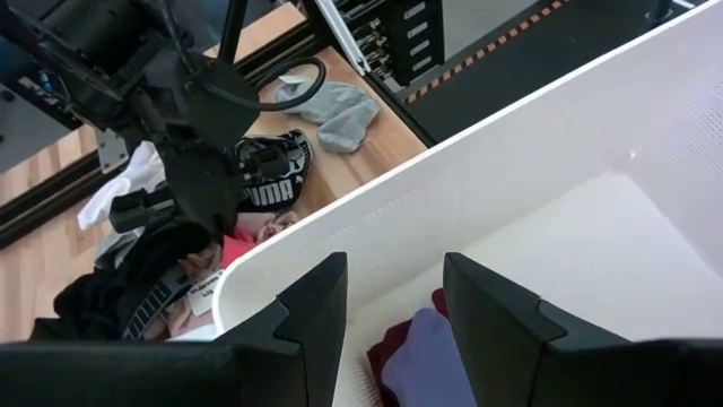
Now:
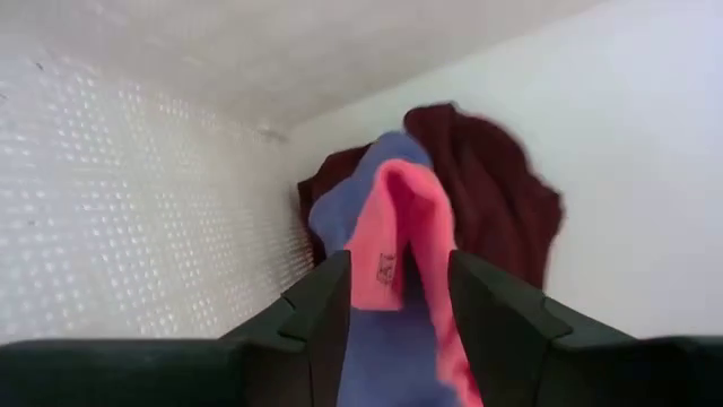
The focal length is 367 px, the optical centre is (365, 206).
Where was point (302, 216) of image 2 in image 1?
[374, 375]
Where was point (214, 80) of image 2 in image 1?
hidden
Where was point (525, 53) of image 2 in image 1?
[502, 239]
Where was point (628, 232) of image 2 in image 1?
hidden
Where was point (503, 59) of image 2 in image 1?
[489, 244]
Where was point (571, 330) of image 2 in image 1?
on the gripper
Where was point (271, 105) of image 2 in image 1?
[351, 301]
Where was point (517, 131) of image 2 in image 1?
hidden
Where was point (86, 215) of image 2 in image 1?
hidden
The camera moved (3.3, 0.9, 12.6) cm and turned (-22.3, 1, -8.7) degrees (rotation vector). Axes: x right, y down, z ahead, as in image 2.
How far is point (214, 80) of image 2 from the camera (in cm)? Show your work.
In image 1: hidden, so can't triangulate
Depth by eye ≈ 16.7 cm
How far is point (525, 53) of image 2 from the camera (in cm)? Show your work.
In image 1: (502, 239)
Lens distortion: small
With the camera's turn undone = (502, 239) rotated by (22.3, -1, 8.7) degrees = (503, 115)
Disparity in y = 115 - 53 = 62 px
Pixels from centre = 115 - 206 = -91 px
Depth = (focal length · move down - pixels from centre · move ahead) / disparity = (367 · 0.9 - (-91) · 12.6) / 62 = (330.3 - (-1146.6)) / 62 = 1476.9 / 62 = 23.8 cm
